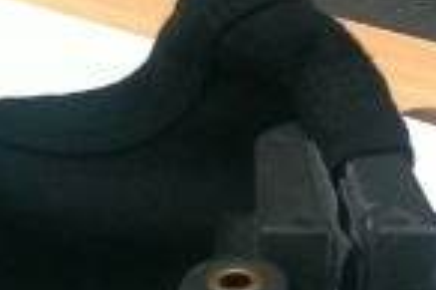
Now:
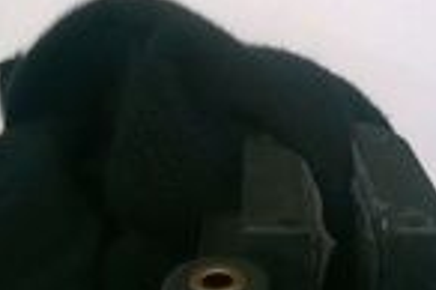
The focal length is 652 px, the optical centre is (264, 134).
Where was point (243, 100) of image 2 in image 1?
moved
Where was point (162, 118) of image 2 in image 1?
moved
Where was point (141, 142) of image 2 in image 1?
moved
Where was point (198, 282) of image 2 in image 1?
on the gripper
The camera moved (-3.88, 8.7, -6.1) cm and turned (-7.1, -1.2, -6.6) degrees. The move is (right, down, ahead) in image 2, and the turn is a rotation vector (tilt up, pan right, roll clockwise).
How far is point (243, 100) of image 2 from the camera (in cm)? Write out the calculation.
Match in image 1: it moved, so can't triangulate
Estimated depth ≈ 10.9 cm
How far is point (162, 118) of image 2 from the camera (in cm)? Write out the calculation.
Match in image 1: it moved, so can't triangulate
Estimated depth ≈ 10.8 cm
